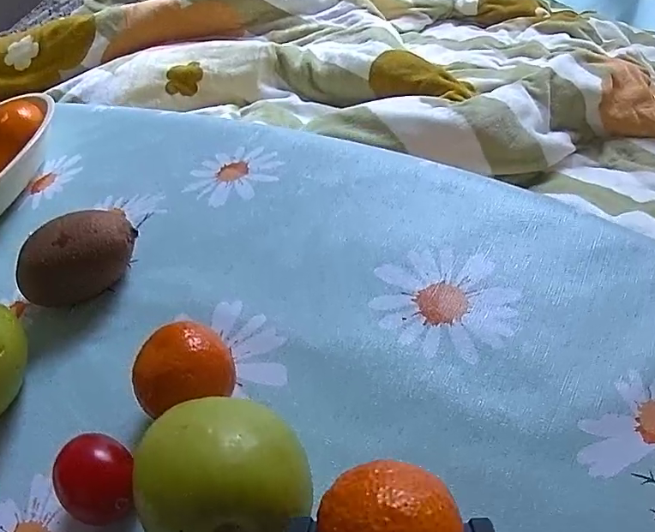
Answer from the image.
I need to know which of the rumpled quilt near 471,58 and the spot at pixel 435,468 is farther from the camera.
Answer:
The rumpled quilt near 471,58 is deeper.
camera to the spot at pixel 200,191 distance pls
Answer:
288mm, roughly.
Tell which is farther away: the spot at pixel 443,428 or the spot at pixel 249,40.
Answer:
The spot at pixel 249,40 is more distant.
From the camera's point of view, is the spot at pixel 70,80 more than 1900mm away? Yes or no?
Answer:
no
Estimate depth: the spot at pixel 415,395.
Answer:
182mm.
